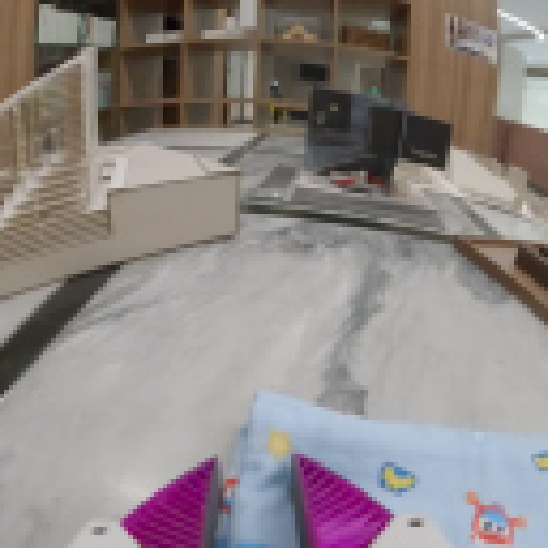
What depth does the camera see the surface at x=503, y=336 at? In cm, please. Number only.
33.7

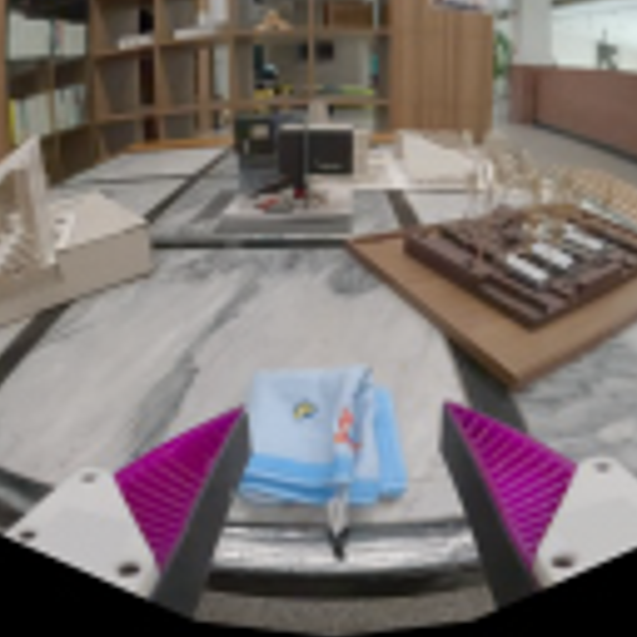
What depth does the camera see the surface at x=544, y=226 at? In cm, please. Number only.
69.9

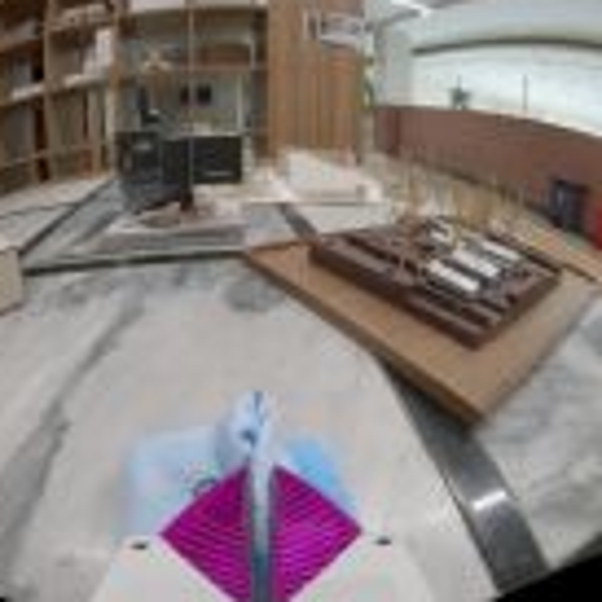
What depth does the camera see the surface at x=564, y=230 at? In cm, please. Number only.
334.7

